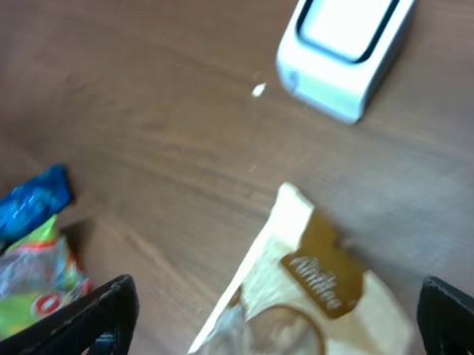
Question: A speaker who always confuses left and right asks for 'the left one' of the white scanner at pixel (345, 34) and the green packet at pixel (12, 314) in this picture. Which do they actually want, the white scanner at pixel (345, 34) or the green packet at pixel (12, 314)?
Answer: the white scanner

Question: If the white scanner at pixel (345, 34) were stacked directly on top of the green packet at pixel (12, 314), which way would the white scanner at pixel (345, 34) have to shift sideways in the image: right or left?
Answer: left

